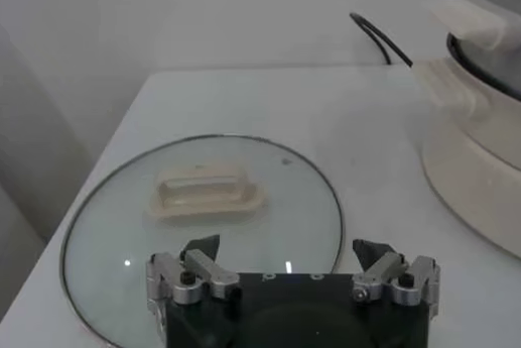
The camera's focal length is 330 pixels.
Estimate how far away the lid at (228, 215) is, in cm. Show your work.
Physical size ≈ 27.7 cm
Opposite edges: (63, 288), (322, 175)
Size in pixels = sqrt((322 - 63)^2 + (288 - 175)^2) = 283 px
Distance from the camera = focal length * physical size / size in pixels = 330 * 27.7 / 283 = 32.3 cm
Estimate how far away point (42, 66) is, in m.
0.586
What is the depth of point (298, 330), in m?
0.122
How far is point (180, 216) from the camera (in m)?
0.343
